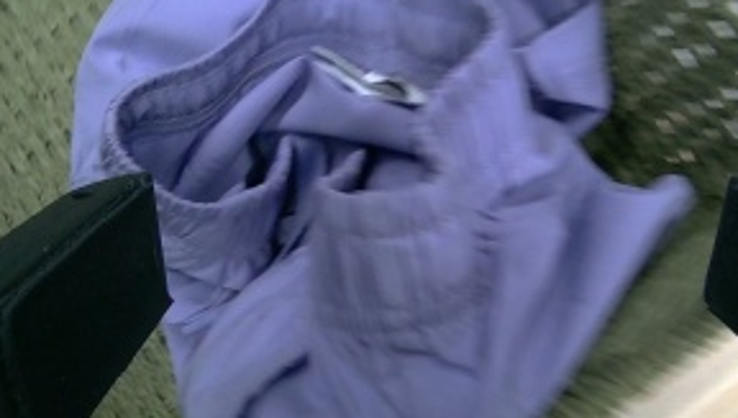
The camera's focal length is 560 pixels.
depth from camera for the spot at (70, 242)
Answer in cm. 7.0 centimeters
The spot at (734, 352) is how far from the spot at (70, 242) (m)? 0.247 meters
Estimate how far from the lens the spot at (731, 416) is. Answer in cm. 21.9 centimeters
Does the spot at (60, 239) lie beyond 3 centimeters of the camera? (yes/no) yes
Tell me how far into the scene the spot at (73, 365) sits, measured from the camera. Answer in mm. 69 millimeters
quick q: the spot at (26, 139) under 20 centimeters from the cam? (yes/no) no
